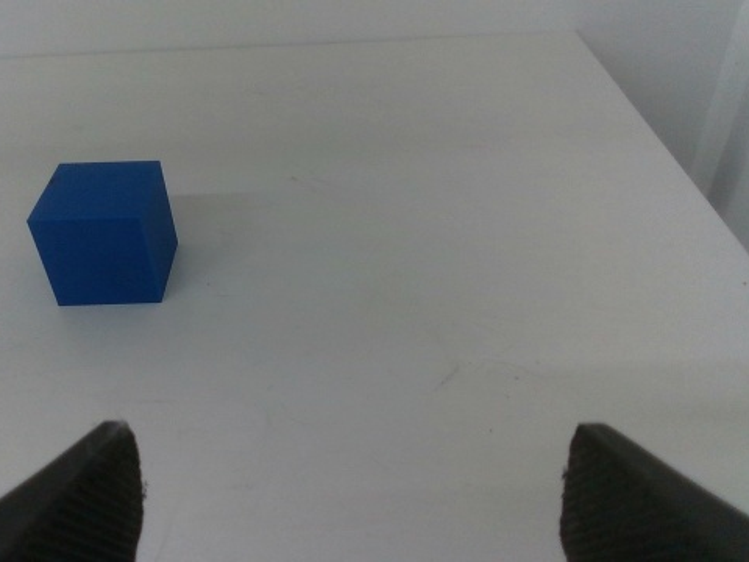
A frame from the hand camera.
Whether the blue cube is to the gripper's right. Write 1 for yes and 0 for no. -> 0
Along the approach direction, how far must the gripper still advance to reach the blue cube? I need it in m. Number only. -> 0.208
